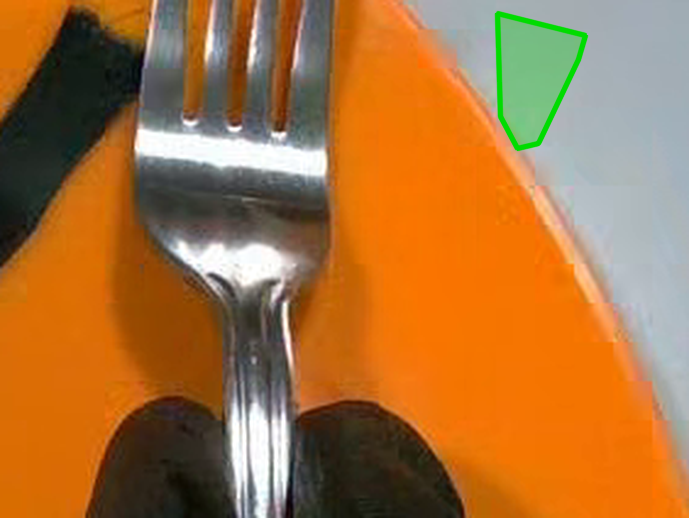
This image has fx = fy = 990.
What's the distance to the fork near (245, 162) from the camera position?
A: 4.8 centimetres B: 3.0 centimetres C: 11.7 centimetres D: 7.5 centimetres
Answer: C: 11.7 centimetres
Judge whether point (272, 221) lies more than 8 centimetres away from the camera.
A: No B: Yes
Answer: B: Yes
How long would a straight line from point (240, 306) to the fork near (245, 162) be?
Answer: 1.9 centimetres.
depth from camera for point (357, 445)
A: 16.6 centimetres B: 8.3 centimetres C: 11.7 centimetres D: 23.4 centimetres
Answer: B: 8.3 centimetres
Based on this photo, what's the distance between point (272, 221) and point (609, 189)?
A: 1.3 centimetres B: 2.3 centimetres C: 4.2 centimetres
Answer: C: 4.2 centimetres
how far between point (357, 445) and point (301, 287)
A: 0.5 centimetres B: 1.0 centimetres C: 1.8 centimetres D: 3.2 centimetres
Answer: D: 3.2 centimetres
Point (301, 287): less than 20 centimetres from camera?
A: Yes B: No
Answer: A: Yes
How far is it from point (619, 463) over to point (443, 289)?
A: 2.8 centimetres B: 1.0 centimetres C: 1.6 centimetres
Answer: A: 2.8 centimetres
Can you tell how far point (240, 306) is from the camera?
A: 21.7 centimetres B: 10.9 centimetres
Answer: B: 10.9 centimetres
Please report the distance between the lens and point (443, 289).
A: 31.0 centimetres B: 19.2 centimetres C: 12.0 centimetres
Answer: C: 12.0 centimetres
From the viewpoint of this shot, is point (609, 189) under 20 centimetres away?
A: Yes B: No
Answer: A: Yes
